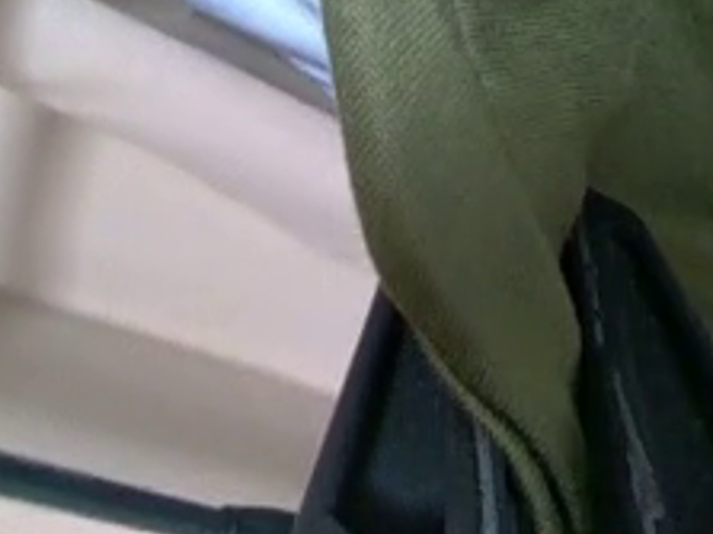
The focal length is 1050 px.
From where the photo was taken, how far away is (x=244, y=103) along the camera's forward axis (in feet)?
2.066

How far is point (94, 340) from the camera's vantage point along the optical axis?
713 mm

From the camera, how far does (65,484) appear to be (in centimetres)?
49.9

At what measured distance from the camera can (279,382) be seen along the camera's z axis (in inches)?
31.47

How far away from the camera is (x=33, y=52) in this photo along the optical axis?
572mm

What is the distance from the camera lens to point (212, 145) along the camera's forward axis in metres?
0.635

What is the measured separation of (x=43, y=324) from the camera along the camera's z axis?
0.692 m

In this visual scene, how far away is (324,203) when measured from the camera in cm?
68.8
